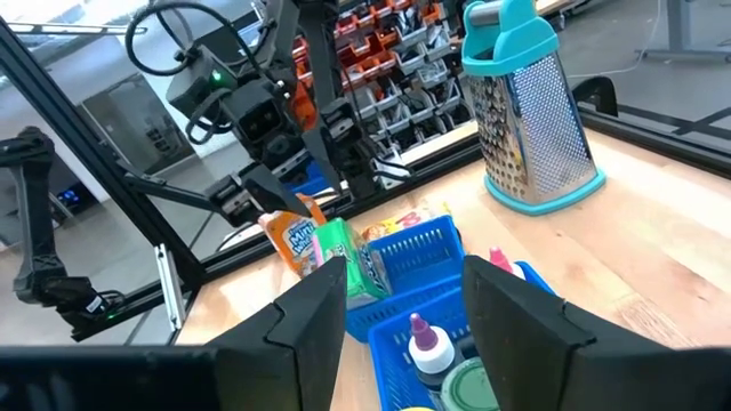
<question>If the photo were rotated 90 degrees clockwise, which would be further right: the orange packet seen at x=288, y=227 or the teal handle?
A: the teal handle
B: the orange packet</question>
<answer>A</answer>
<question>If the image were wrongly displayed as its mirror image, which way would one look from the orange packet seen at x=288, y=227 to find the teal handle, left or right?
A: left
B: right</question>
<answer>A</answer>
<question>Poking the orange packet seen at x=288, y=227 so it drifts away from the teal handle: right or left side, as the camera sees it?
A: right
B: left</question>
<answer>A</answer>
<question>Once the picture is rotated 180 degrees, which would have the smaller top-origin y pixel value, the orange packet seen at x=288, y=227 or the teal handle?
A: the orange packet
B: the teal handle</question>
<answer>A</answer>
